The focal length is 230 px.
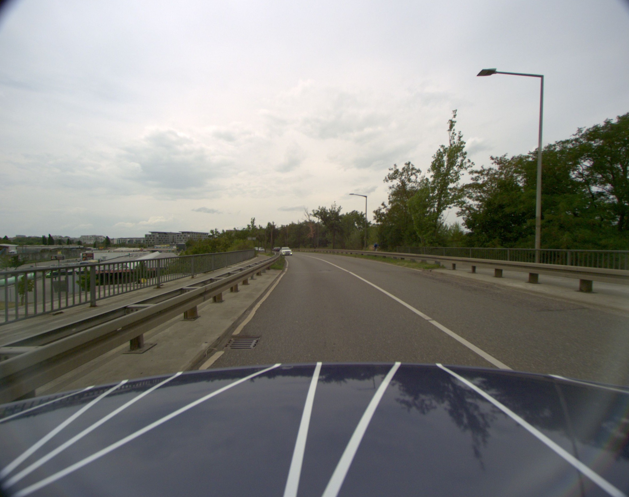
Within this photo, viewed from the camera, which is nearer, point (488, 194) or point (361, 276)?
point (361, 276)

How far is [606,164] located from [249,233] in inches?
2555

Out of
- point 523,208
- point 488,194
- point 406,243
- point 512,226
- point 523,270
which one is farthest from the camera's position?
point 406,243

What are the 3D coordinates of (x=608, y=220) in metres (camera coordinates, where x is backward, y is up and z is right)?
(-15.31, 1.92, 20.01)

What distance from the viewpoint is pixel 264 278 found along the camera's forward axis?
11.2 metres

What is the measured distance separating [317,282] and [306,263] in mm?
11662

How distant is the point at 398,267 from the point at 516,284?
6.68 meters

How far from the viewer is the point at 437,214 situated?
17.2 m

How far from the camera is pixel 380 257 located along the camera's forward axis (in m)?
19.4

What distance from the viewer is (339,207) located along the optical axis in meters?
38.0

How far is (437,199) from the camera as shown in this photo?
18549mm

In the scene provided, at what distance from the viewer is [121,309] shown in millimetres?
5906

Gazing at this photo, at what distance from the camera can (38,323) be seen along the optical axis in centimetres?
444

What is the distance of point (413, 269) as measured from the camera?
1253 cm

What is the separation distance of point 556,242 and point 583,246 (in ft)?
3.29

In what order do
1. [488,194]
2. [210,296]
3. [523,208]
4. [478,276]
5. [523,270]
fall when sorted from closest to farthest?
[210,296] < [523,270] < [478,276] < [523,208] < [488,194]

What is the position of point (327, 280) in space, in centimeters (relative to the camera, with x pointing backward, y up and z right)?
(-1009, -137, 56)

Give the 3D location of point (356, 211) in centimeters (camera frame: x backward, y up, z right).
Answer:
(-6676, 1061, 1227)

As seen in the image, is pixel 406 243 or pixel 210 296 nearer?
pixel 210 296

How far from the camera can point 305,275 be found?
12972 mm

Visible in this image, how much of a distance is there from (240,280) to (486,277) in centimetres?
899

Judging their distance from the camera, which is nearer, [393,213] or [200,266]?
[200,266]

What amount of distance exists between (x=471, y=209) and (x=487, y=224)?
6004mm
